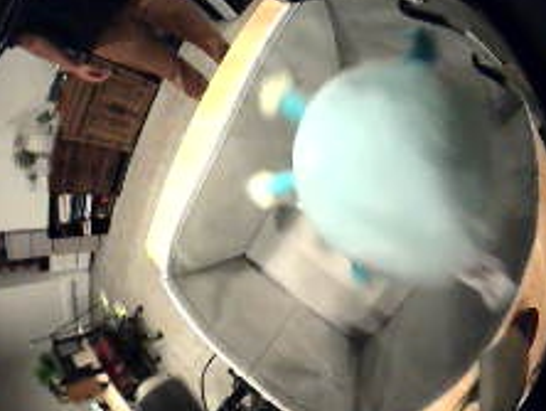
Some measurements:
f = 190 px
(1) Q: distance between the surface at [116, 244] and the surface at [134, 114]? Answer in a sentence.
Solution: The surface at [116, 244] and the surface at [134, 114] sit about 152.9 cm from each other.
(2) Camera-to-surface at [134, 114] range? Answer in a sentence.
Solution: The depth of the surface at [134, 114] is 140.0 cm.
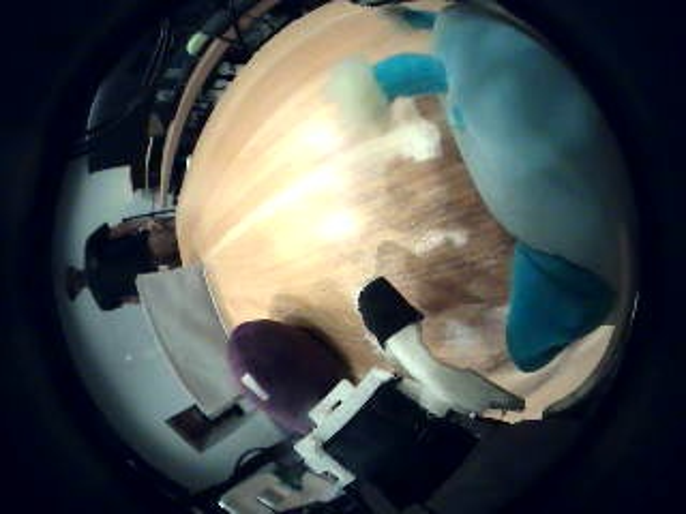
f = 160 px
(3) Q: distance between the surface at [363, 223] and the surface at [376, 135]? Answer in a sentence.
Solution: The surface at [363, 223] and the surface at [376, 135] sit about 5.1 cm from each other.
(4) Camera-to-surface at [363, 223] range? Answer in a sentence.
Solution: The depth of the surface at [363, 223] is 9.2 cm.
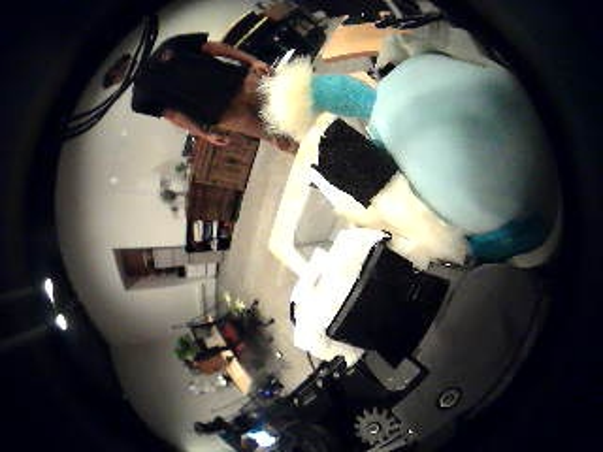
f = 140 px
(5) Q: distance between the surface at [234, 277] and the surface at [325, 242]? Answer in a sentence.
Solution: The surface at [234, 277] and the surface at [325, 242] sit about 256.0 cm from each other.
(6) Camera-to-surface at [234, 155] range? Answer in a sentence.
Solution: The depth of the surface at [234, 155] is 175.3 cm.
